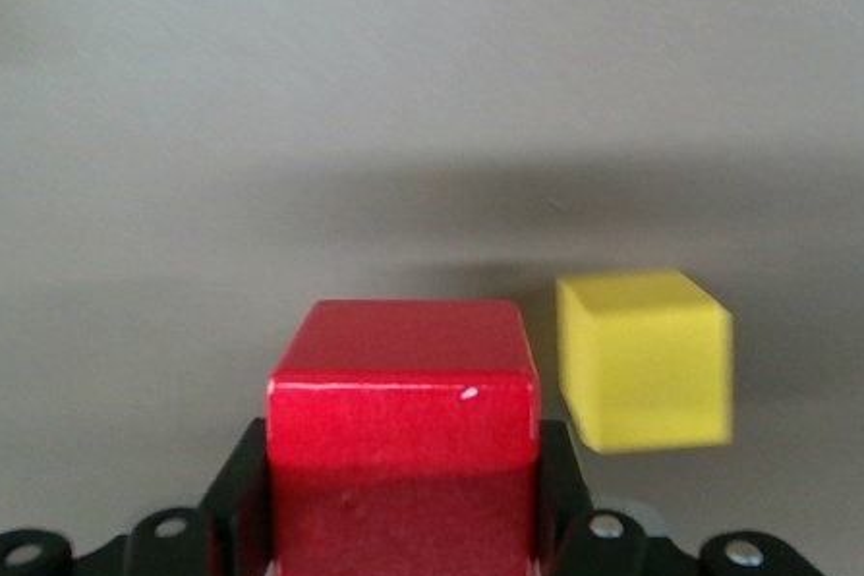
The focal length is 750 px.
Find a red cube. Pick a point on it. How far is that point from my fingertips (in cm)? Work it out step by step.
Where the fingertips would meet: at (407, 459), depth: about 16.4 cm
Red cube: at (403, 447), depth: about 14.0 cm
Ahead = object depth - fingertip depth = 14.0 - 16.4 = -2.4 cm
Right of the fingertips: about 0.1 cm
Down from the fingertips: about -1.1 cm
Straight-line distance = sqrt(ahead^2 + right^2 + down^2) = sqrt((-2.4)^2 + 0.1^2 + (-1.1)^2) = 2.6 cm
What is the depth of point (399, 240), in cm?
29.4
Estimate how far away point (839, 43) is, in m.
0.29
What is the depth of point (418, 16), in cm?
28.1
